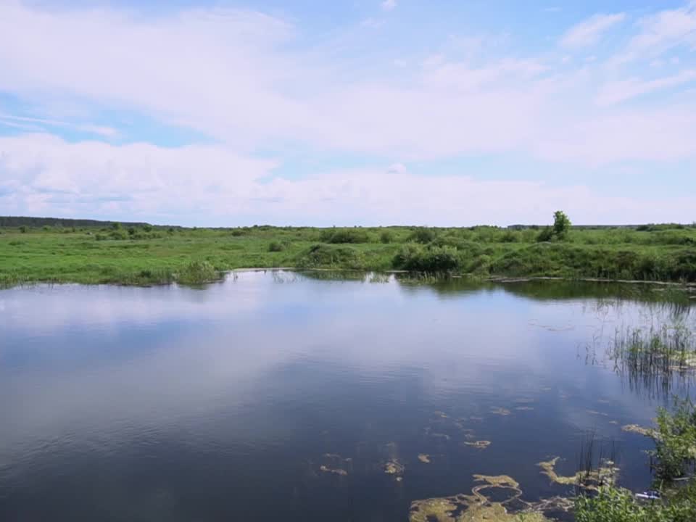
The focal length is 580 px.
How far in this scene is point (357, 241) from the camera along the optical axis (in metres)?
49.3

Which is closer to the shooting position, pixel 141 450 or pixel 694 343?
pixel 141 450

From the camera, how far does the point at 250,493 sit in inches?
287

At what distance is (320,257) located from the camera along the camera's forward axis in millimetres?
38640

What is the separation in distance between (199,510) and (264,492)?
83 centimetres

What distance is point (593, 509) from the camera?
6344 millimetres

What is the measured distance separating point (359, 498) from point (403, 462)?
1.13 metres

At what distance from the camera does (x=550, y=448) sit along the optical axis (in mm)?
8476

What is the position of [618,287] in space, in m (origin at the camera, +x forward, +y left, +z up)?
(24.96, -11.56, -1.13)

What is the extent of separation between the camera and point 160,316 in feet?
62.7

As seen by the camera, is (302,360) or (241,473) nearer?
(241,473)

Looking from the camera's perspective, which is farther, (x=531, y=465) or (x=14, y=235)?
(x=14, y=235)

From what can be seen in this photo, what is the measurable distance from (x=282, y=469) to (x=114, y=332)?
34.3 ft

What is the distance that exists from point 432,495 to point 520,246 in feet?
97.8

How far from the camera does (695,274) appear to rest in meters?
25.4

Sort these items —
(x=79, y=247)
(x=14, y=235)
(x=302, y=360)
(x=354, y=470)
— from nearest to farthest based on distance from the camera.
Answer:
(x=354, y=470) < (x=302, y=360) < (x=79, y=247) < (x=14, y=235)

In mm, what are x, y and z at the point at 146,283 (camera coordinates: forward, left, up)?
(27514, 9554, -1050)

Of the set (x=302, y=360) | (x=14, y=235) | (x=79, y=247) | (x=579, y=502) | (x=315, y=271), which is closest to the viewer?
(x=579, y=502)

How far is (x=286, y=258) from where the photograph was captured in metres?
39.7

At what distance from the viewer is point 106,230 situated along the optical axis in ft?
238

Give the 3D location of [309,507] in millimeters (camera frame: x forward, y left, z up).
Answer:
(6949, 465, -2942)

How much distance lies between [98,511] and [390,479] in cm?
358

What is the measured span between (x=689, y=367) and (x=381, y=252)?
2796 cm
